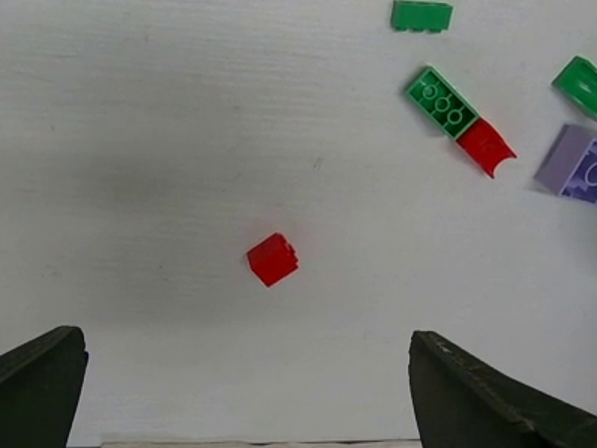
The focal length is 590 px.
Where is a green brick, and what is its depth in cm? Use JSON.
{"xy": [441, 102], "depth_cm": 26.7}
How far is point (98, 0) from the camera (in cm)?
23.3
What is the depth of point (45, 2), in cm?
23.1
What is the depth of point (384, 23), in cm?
25.4
